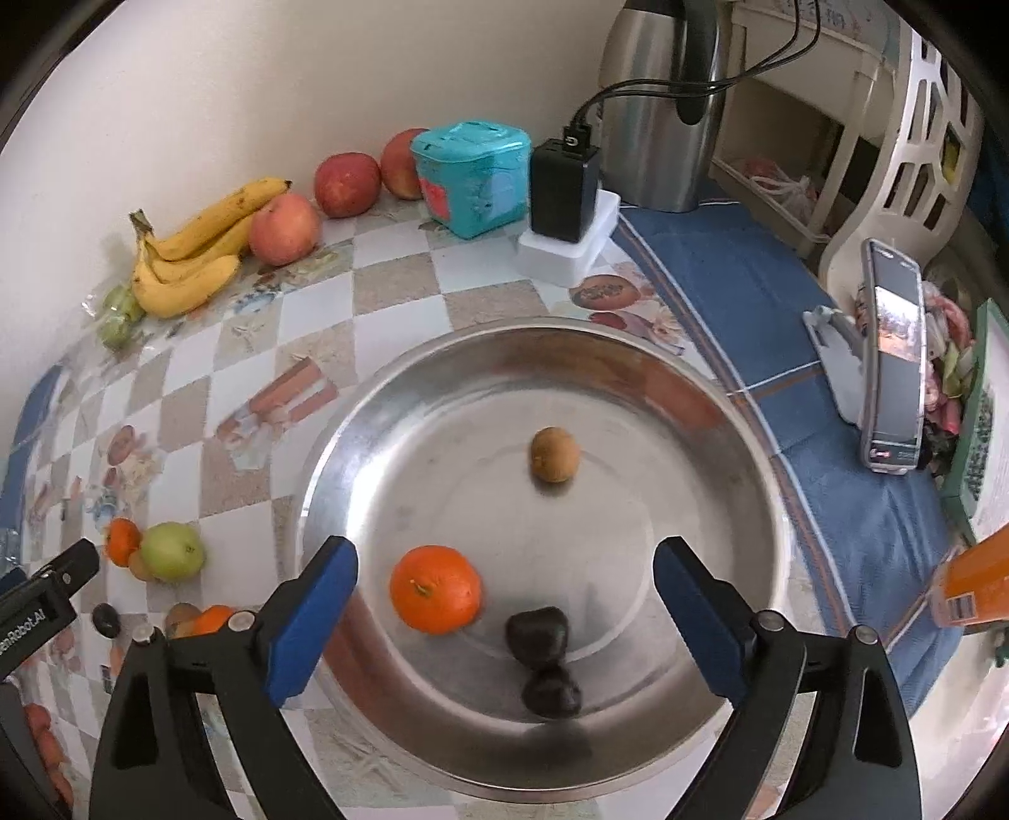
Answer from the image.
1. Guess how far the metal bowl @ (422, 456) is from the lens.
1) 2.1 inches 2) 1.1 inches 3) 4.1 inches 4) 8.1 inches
4) 8.1 inches
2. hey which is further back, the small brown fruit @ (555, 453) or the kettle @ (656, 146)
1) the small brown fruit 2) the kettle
2) the kettle
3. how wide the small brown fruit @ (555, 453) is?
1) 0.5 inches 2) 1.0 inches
2) 1.0 inches
